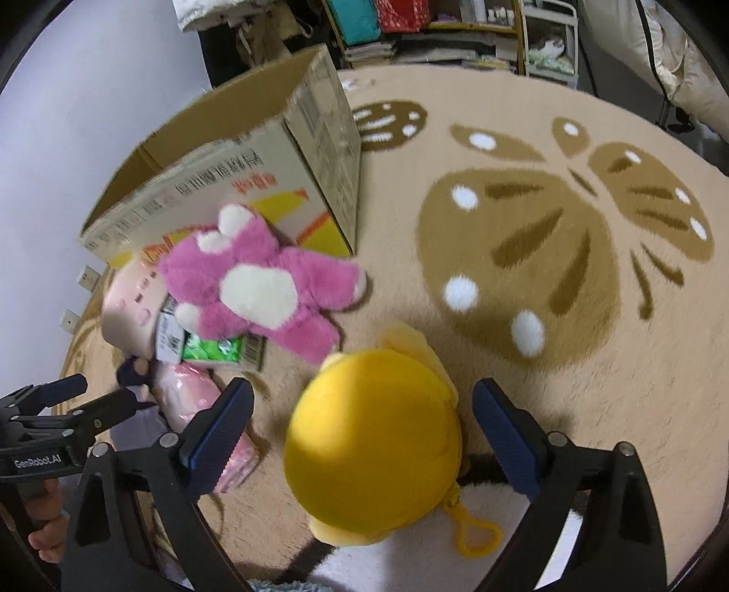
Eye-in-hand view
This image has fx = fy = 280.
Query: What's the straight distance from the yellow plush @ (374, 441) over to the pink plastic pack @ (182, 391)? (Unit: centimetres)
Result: Close to 14.1 cm.
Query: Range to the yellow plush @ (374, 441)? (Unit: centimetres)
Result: That's 10.1 cm.
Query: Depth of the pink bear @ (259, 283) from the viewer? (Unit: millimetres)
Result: Maybe 144 mm.
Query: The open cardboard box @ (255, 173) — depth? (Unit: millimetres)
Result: Roughly 123 mm from the viewpoint.
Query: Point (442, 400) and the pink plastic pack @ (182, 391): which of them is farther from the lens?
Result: The more distant is the pink plastic pack @ (182, 391).
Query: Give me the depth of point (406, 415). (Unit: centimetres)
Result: Point (406, 415) sits about 10.4 cm away.
